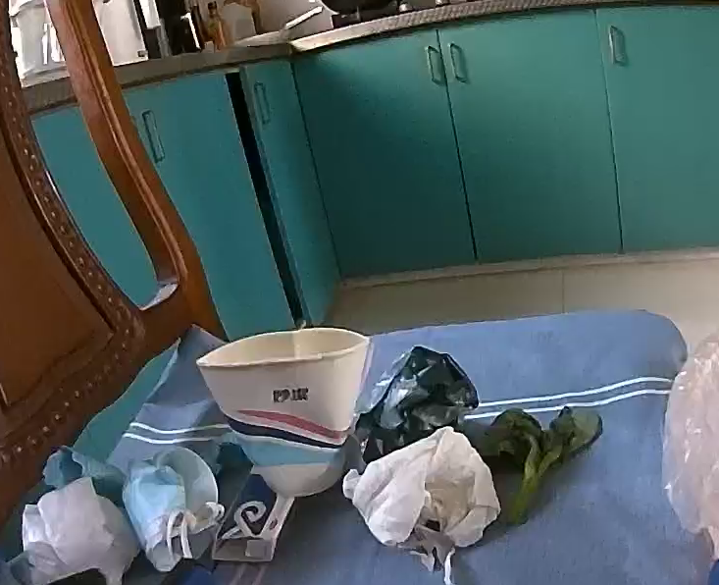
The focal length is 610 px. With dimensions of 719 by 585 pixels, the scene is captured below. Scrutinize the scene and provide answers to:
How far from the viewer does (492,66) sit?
4.996 ft

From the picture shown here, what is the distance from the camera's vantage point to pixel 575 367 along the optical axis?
396 millimetres

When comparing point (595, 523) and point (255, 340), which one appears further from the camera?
point (255, 340)

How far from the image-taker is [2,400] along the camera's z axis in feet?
1.153

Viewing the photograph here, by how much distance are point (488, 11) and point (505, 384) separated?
1.356 meters

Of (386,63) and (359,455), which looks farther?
(386,63)

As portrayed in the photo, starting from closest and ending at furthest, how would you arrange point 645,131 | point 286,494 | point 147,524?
point 147,524, point 286,494, point 645,131

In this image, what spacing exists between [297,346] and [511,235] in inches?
57.26

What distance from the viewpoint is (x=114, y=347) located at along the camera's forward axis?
459 millimetres

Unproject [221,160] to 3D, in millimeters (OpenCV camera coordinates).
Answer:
(-313, -298, 1309)

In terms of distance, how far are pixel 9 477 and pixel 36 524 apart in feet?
0.208

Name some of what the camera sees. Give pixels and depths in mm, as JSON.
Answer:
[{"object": "green leaf", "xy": [544, 443], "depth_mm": 318}, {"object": "wad", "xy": [74, 531], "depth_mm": 294}, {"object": "dark wrapper", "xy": [417, 394], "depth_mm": 332}, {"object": "small packet", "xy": [255, 531], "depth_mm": 312}]

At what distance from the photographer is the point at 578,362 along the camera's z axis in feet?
1.312

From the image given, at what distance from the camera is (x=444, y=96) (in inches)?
62.69

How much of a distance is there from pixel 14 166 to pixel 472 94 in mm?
1363

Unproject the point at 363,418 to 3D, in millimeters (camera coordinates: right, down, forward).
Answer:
(2, 71, 340)

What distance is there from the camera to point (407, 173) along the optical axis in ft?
5.595

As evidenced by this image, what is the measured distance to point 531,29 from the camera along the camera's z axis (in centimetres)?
145.4
